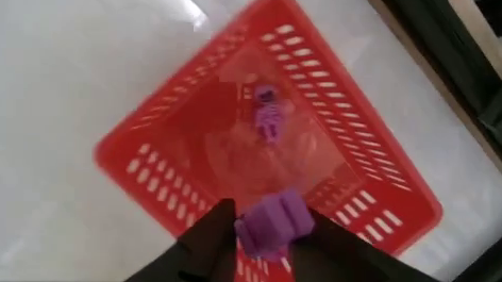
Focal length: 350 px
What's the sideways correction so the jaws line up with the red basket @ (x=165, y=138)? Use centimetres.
left: 5.0

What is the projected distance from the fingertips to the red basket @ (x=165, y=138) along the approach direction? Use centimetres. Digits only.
11.1

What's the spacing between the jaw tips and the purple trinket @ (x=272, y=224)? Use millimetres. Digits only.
25

